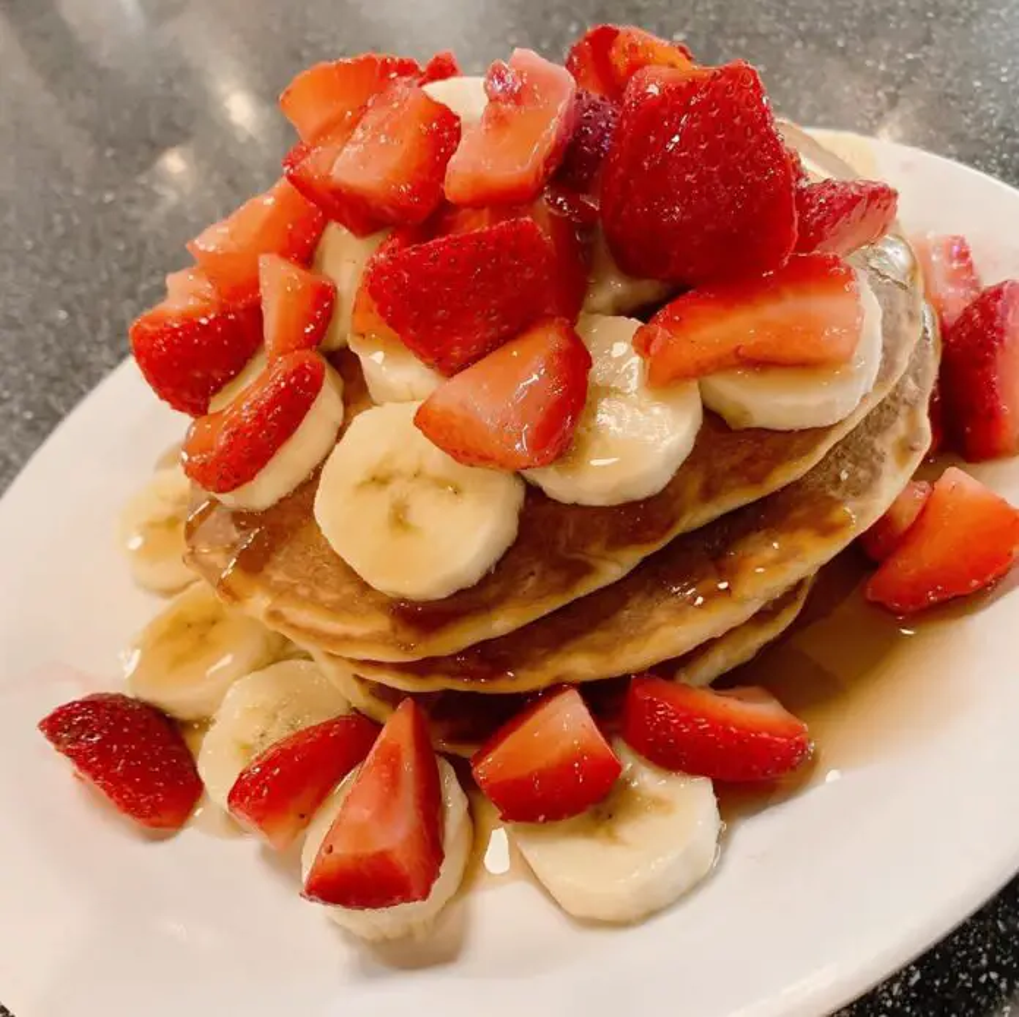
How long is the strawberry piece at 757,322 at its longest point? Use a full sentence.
Lengthwise, the strawberry piece at 757,322 comes in at around 34 millimetres.
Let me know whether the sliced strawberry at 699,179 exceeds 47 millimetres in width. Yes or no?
No
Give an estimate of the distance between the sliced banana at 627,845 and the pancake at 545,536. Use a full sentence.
A string stretched from the sliced banana at 627,845 to the pancake at 545,536 would measure 50 millimetres.
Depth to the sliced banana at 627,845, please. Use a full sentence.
Along the camera's viewing axis, the sliced banana at 627,845 is 270 millimetres out.
